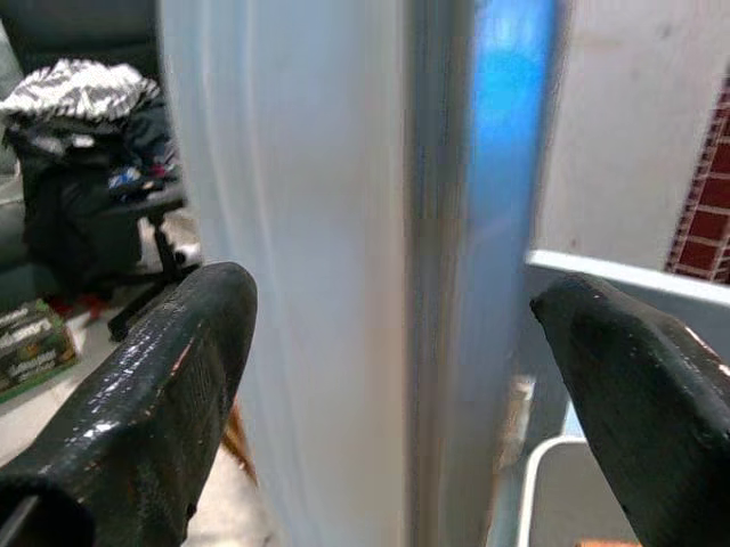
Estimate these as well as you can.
Q: Find the depth of the point at (59, 107). In millimetres, please. Return JSON.
A: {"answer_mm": 1212}
Q: If I'm looking through this camera, how far away is the point at (128, 342), in millimetres? Return JSON.
A: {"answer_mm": 68}
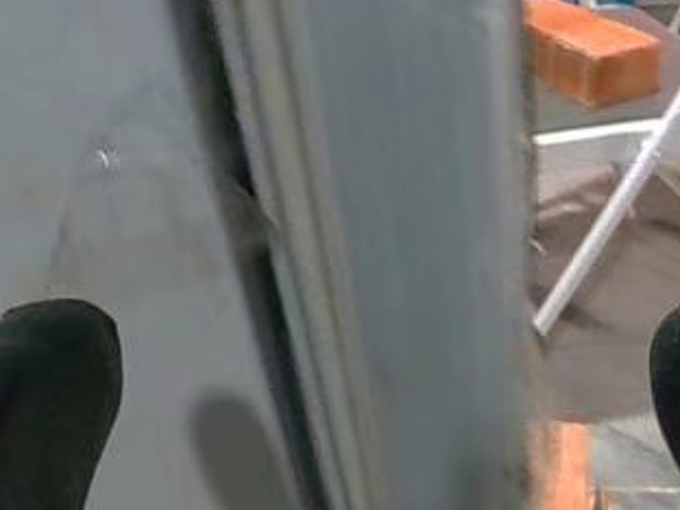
Q: Find the depth of the point at (600, 142). In millimetres, please. Return JSON.
A: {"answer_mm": 941}
Q: If I'm looking through this camera, how far away is the point at (114, 49), in millimetres? Return JSON.
A: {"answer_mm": 119}
